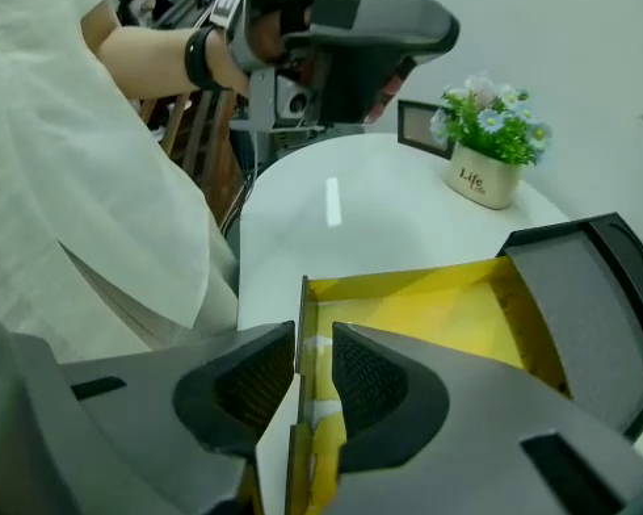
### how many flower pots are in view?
There is one flower pot.

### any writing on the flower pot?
Yes, it has the word "Life" on it in dark letters.

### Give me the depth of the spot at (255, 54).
9.2 cm or so.

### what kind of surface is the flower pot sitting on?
It's on a glossy white table with a rounded edge.

